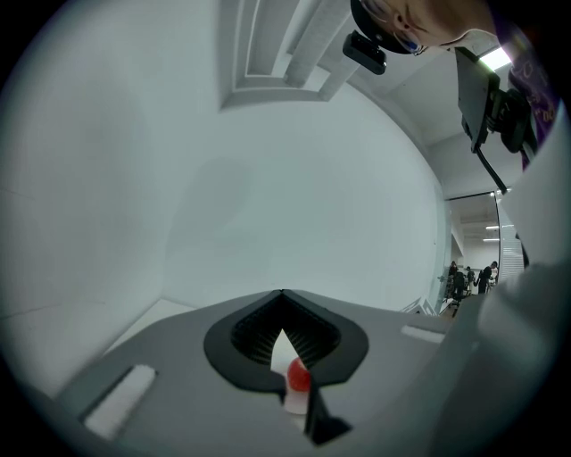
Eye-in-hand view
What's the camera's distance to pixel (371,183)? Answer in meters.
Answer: 0.718 m from the camera.
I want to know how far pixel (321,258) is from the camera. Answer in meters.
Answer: Roughly 0.573 m.
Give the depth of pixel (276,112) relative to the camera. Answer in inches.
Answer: It's about 21.6 in away.
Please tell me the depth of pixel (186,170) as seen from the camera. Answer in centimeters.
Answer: 42.0 cm from the camera.
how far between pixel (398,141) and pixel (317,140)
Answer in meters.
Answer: approx 1.066 m
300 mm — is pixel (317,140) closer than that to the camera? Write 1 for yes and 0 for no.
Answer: 0
